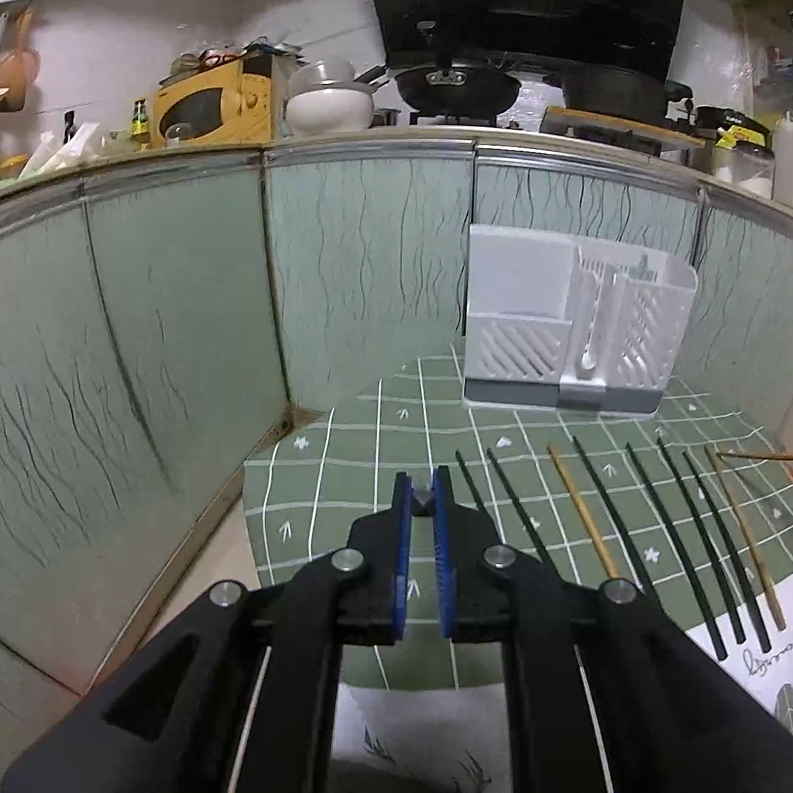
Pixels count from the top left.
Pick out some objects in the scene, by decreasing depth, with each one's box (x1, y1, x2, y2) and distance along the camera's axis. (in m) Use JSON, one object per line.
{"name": "black cooking pot", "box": [396, 63, 520, 119], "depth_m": 0.695}
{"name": "black cooking pot", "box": [546, 64, 691, 126], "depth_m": 0.609}
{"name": "white bowl", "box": [285, 88, 374, 134], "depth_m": 0.604}

